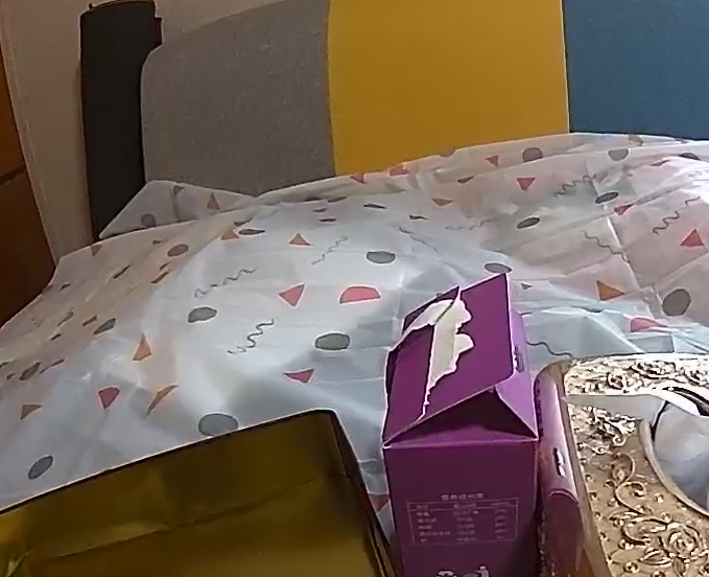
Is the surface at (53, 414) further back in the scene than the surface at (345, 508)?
yes

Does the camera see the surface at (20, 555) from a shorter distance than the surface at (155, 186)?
yes

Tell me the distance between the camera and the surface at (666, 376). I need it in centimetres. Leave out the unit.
27.0

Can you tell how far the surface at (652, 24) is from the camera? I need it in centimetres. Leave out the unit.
90.6

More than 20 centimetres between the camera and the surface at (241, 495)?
yes

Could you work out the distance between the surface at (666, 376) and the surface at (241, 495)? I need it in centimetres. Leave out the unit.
26.3

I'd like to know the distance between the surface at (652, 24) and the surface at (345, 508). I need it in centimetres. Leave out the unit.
91.4

